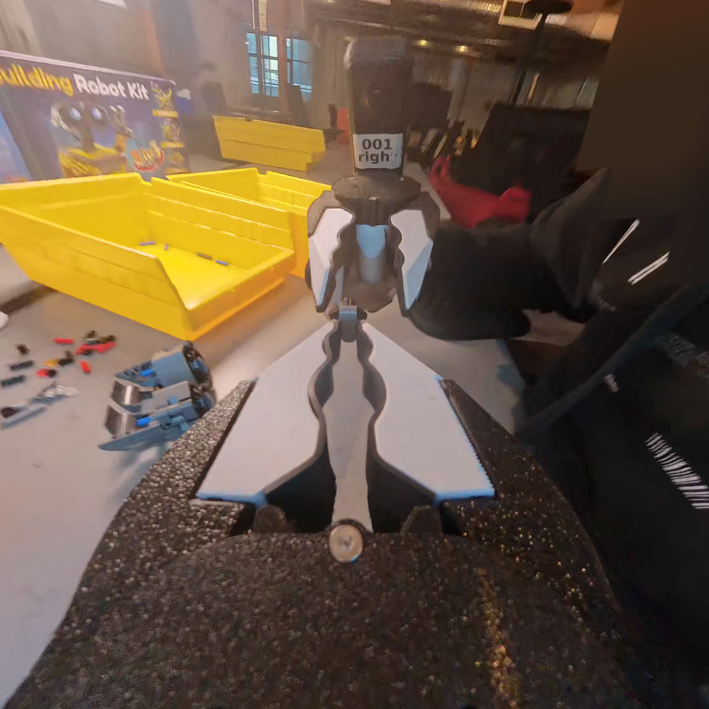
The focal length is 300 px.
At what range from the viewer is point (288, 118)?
364.6 centimetres

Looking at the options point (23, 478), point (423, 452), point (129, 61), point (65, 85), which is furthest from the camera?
point (129, 61)

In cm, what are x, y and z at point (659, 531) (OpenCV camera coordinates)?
(16.3, 9.4, 15.9)

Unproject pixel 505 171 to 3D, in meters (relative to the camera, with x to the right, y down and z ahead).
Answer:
(0.589, -0.714, 1.159)

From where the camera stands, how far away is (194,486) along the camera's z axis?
65 millimetres

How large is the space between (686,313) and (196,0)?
84.3 cm

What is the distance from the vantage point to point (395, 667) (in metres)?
0.039

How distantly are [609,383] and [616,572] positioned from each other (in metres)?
0.118

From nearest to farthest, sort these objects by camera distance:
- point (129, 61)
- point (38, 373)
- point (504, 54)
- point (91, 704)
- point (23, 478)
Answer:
point (91, 704) → point (23, 478) → point (38, 373) → point (129, 61) → point (504, 54)

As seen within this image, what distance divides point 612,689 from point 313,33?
609.8 cm

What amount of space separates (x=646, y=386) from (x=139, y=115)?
30.50 inches

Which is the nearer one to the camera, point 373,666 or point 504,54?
point 373,666

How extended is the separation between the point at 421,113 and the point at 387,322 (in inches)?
194.24

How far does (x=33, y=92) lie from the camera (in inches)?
16.11

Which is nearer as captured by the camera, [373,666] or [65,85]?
[373,666]

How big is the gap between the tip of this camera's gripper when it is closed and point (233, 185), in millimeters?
593

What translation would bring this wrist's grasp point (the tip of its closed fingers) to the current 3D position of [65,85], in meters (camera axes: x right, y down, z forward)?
(-0.418, -0.375, 0.278)

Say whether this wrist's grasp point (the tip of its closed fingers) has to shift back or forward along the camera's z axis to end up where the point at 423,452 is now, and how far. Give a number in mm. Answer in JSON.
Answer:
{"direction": "back", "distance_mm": 80}

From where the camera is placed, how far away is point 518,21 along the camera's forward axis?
3.925 metres

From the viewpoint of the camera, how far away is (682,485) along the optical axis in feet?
0.507

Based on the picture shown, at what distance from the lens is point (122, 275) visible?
293mm

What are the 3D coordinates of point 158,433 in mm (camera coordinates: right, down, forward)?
(-141, 57, 214)

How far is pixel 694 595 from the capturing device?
5.65 inches

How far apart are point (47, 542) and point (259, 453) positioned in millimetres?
209

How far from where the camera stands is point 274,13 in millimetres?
3624

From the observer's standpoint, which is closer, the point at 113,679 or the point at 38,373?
the point at 113,679

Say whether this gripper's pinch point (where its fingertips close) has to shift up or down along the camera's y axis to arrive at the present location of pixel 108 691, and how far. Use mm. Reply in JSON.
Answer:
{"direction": "down", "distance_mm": 57}
